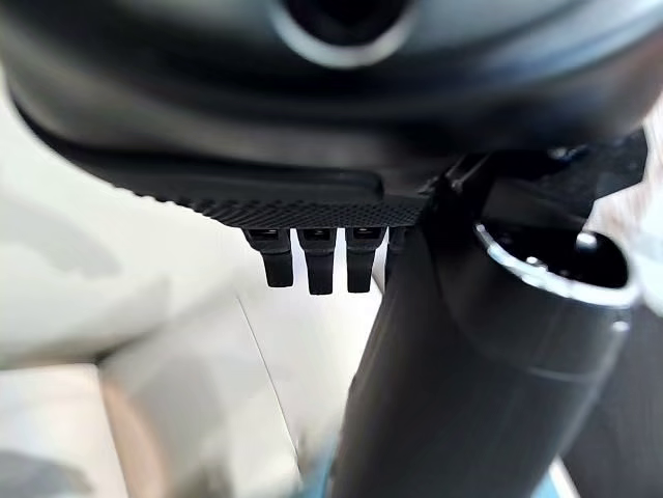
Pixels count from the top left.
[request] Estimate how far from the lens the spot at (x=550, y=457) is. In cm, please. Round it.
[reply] 7 centimetres
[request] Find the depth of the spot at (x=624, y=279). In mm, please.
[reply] 61 millimetres
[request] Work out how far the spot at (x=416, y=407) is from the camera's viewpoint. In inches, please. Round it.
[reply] 3 inches
